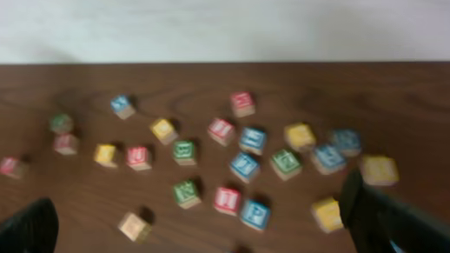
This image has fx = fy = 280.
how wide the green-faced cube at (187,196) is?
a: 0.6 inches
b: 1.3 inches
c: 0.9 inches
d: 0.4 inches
b: 1.3 inches
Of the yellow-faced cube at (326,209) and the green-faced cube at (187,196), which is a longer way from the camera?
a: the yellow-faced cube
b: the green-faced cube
b: the green-faced cube
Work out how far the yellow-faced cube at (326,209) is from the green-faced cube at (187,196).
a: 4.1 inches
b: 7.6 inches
b: 7.6 inches
